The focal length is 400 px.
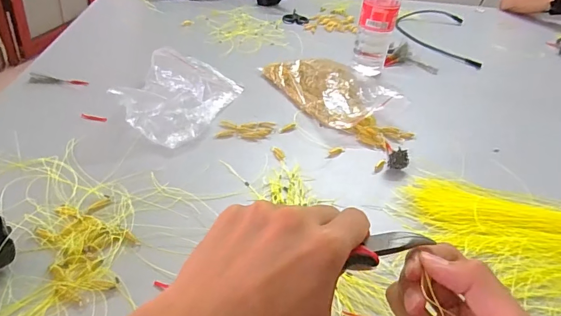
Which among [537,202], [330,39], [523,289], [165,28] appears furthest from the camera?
[330,39]

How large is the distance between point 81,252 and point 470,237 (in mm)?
380

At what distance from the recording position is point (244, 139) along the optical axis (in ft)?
1.69

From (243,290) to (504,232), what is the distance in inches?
13.60

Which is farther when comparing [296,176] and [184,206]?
[296,176]

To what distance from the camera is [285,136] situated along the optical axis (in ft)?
1.76

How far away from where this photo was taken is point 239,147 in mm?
501

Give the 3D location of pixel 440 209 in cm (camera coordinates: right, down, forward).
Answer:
(17.5, 5.6, 45.6)

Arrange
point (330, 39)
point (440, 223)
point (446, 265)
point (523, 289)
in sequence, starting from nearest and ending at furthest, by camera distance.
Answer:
point (446, 265), point (523, 289), point (440, 223), point (330, 39)

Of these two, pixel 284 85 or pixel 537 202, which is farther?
pixel 284 85

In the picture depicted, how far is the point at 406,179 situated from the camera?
50.1 centimetres

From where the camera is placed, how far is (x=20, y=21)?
2042 millimetres

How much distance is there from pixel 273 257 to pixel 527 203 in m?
0.41

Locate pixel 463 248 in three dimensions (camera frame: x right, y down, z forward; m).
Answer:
(0.186, 0.091, 0.424)

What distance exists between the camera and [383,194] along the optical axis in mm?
476

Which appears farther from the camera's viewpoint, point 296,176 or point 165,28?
point 165,28

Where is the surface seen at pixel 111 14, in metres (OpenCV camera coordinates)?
(-0.347, -0.295, 0.785)

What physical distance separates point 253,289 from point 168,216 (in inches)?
8.13

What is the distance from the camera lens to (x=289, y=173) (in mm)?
476

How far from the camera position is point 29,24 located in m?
2.16

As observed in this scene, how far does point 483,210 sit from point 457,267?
0.26 meters

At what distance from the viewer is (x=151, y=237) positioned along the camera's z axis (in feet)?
1.20

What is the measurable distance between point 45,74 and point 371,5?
1.750ft
